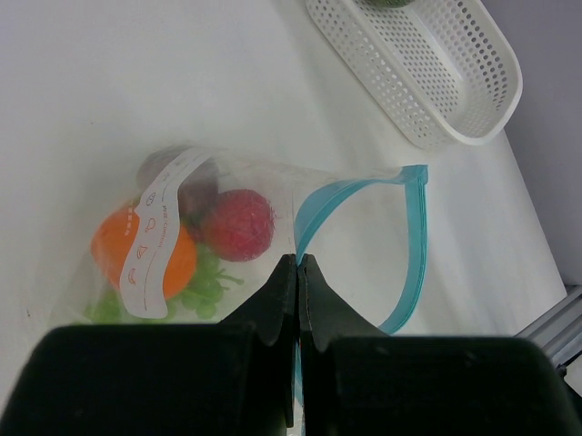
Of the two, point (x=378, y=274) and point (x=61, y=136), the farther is point (x=378, y=274).
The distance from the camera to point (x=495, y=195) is 59.8 centimeters.
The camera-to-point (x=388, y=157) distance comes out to 51.1 centimeters.
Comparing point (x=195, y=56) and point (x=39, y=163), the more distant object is point (x=195, y=56).
